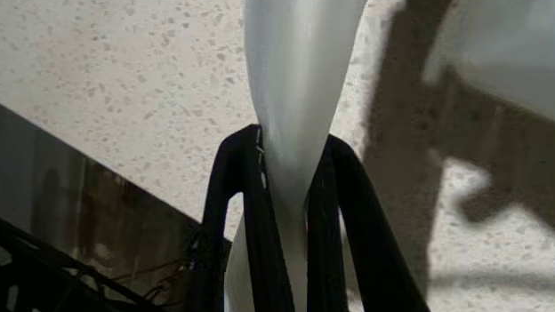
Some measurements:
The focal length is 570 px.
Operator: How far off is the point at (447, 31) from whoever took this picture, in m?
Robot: 0.231 m
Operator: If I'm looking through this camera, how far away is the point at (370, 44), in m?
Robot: 0.247 m
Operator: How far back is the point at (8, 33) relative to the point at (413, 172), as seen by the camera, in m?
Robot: 0.091 m
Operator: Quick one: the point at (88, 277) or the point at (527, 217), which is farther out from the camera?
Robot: the point at (88, 277)
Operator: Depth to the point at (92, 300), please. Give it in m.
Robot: 0.475 m
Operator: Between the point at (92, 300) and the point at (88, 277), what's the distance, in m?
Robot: 0.032 m
